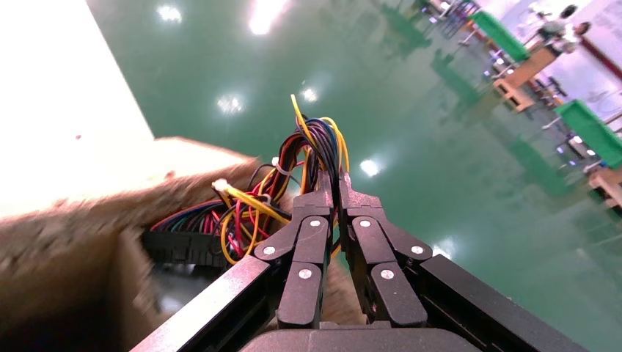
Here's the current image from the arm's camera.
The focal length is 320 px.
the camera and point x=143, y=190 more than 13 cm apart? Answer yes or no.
yes

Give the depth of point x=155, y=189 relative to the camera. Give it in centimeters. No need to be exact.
19

